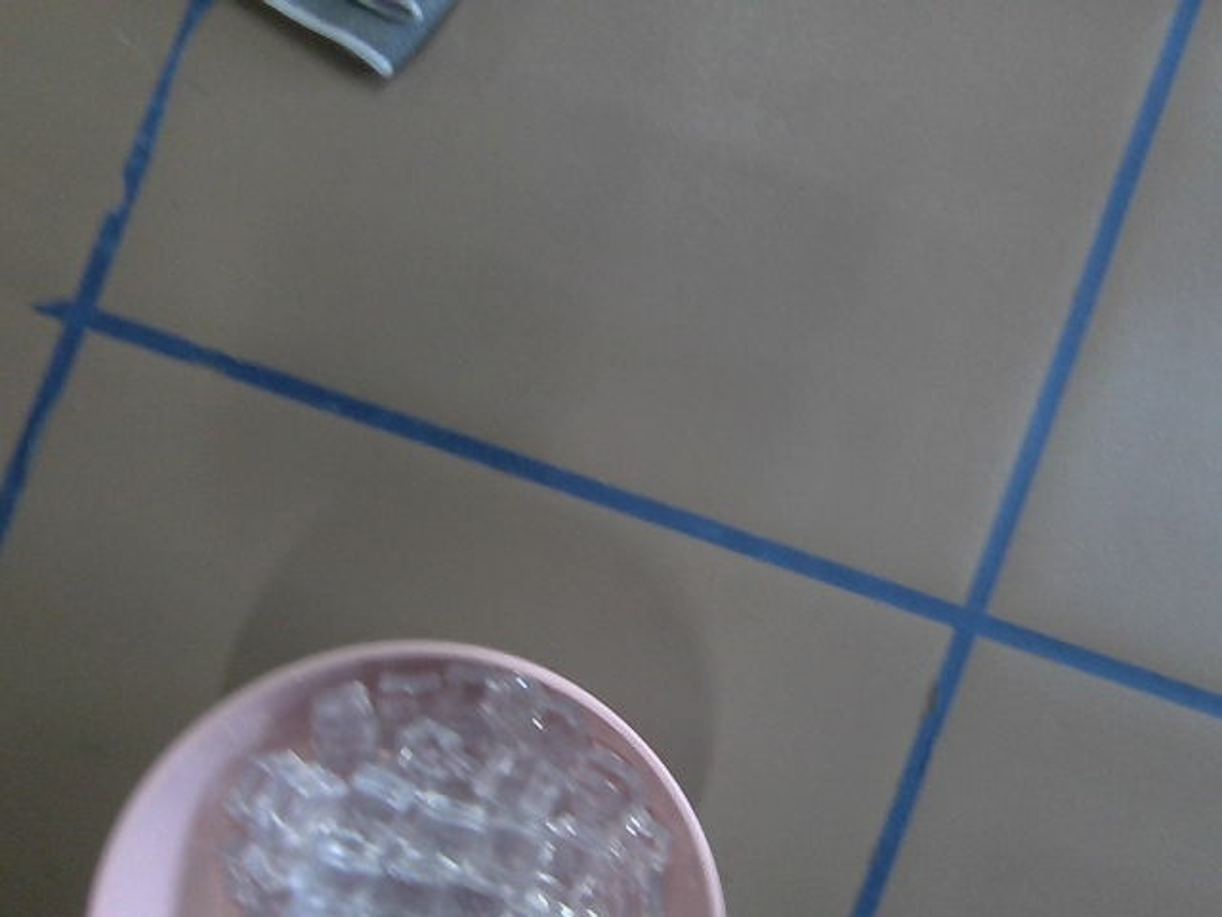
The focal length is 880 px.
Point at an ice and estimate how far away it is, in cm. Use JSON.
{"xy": [340, 717], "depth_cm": 33.5}
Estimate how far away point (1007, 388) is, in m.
0.387
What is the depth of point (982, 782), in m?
0.385
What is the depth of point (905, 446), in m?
0.385
